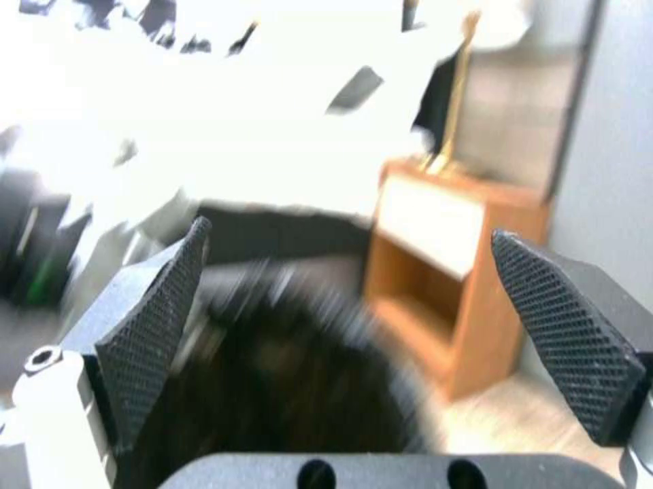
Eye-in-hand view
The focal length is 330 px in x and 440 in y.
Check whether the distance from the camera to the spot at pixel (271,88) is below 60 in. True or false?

true

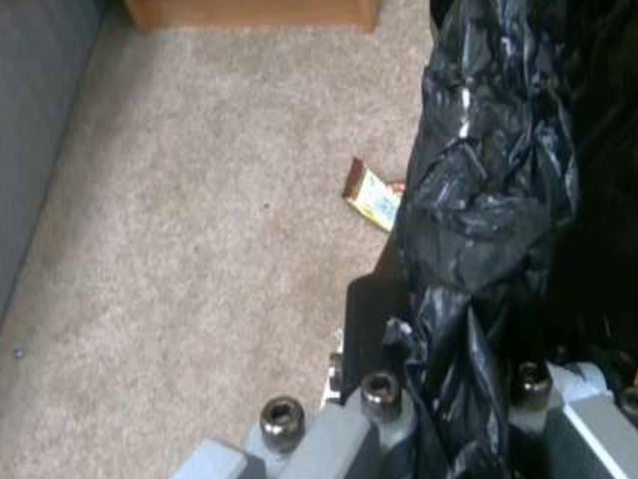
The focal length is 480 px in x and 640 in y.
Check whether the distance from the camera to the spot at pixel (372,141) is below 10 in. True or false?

false

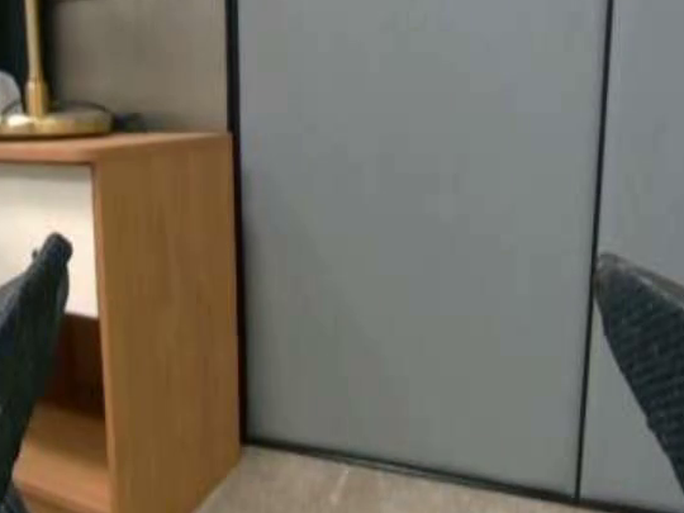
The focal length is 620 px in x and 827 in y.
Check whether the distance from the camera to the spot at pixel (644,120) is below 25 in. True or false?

false

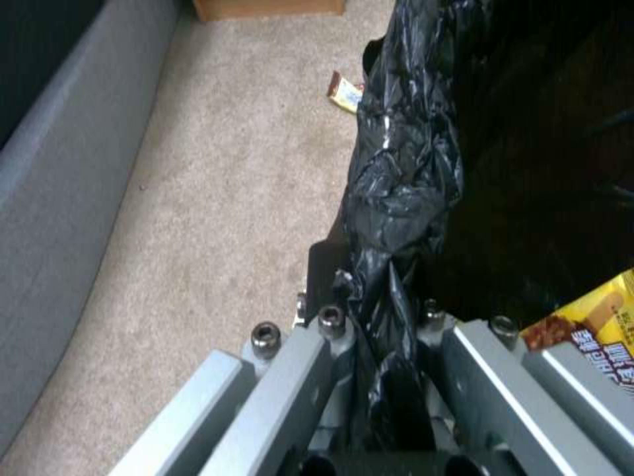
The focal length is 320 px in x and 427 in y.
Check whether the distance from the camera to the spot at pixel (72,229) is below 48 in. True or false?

true

